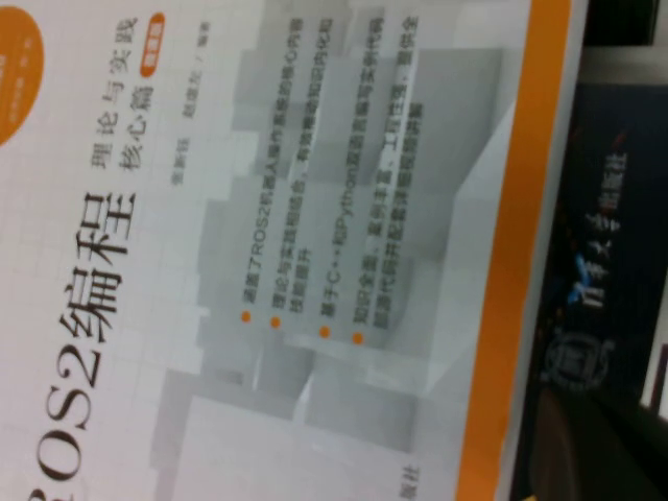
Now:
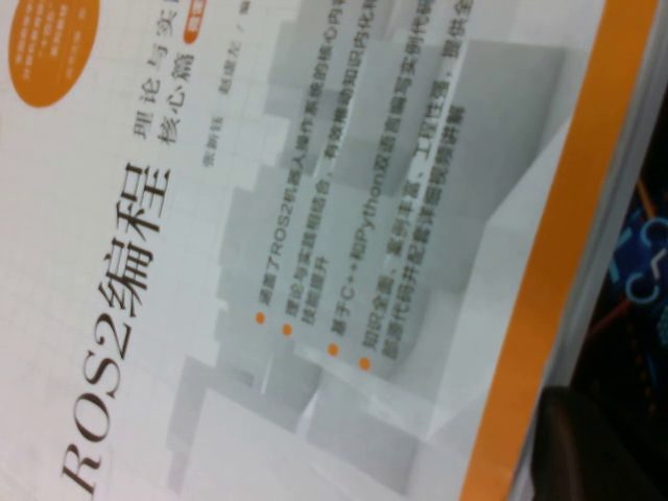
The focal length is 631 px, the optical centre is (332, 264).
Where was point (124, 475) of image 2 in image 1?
out of view
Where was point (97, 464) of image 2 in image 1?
out of view
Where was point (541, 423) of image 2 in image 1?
on the gripper
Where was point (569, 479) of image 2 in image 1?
on the gripper
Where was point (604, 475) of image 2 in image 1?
on the gripper
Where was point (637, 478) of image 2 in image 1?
on the gripper
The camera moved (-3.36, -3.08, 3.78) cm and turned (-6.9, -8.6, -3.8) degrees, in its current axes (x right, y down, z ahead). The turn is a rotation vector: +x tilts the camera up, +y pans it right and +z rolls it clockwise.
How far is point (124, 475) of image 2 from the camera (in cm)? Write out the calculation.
Match in image 1: out of view, so can't triangulate
Depth by eye ≈ 17.8 cm
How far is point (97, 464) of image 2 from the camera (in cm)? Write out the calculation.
Match in image 1: out of view, so can't triangulate
Depth by eye ≈ 18.4 cm
